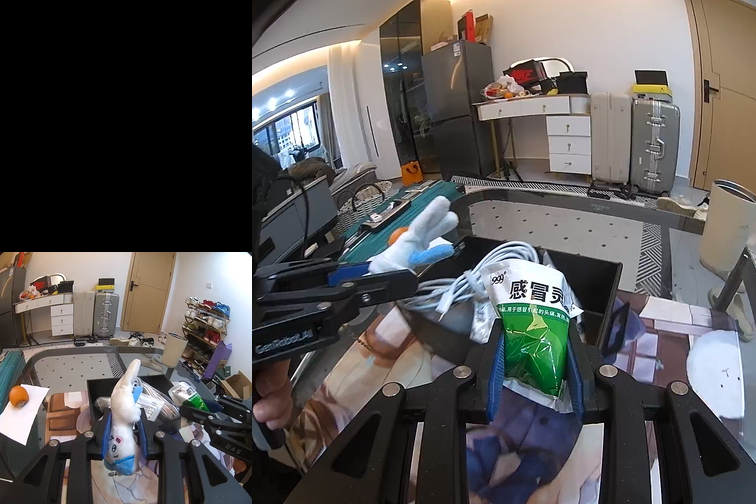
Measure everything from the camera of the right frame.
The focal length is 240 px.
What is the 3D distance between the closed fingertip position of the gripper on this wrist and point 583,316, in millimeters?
126

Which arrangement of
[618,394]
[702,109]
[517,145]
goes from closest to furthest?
[618,394], [702,109], [517,145]

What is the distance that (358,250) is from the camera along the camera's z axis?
49.7 cm

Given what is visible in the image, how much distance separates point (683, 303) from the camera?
0.730 ft

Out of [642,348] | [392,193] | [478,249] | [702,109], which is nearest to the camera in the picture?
[642,348]

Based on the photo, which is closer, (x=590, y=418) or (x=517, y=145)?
(x=590, y=418)

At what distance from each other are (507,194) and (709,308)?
0.499 meters

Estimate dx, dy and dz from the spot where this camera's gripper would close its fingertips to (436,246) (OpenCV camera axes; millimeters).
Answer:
(-65, -49, 36)

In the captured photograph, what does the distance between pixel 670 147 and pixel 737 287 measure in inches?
58.41

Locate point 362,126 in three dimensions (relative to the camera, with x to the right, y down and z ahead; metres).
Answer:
(-2.103, -1.828, 2.655)

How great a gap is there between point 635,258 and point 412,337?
0.318 meters

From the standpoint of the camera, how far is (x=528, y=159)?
2.319 meters

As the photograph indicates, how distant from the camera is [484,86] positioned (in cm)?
187.0

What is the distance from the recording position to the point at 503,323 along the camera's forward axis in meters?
0.107

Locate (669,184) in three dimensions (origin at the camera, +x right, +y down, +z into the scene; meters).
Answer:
(1.170, -0.513, 1.357)

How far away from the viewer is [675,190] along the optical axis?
1.534 m

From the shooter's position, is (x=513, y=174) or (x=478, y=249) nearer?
(x=478, y=249)

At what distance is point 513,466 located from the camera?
0.126 metres

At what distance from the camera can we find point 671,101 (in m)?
1.211

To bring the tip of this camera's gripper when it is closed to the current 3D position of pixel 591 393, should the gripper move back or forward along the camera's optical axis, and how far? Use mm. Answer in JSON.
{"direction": "back", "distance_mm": 60}

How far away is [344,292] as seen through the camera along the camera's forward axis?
0.105 meters

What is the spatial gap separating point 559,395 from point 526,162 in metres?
2.465

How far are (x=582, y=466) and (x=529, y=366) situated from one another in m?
0.122

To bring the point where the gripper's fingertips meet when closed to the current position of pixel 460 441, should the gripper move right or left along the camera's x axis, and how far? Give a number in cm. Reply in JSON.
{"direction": "left", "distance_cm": 3.1}

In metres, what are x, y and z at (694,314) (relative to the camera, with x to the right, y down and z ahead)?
(0.221, 0.071, 0.204)

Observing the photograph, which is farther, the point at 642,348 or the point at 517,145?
the point at 517,145

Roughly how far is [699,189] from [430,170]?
2.828m
